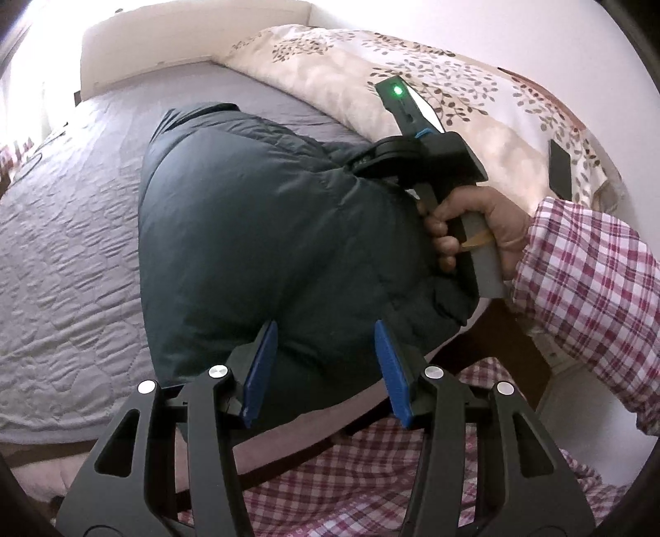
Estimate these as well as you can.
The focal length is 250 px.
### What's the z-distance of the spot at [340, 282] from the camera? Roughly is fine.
132 mm

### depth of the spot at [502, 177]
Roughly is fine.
339 mm

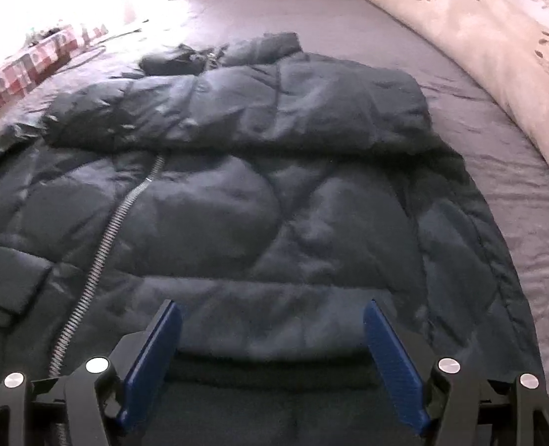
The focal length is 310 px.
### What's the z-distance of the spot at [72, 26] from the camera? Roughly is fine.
1332 mm

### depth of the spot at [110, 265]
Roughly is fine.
166 mm

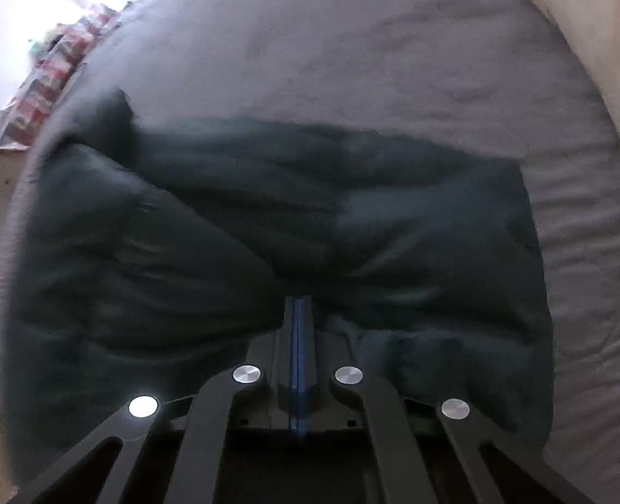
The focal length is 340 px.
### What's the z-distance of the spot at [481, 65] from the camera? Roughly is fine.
186 mm

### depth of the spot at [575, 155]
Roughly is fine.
144 mm

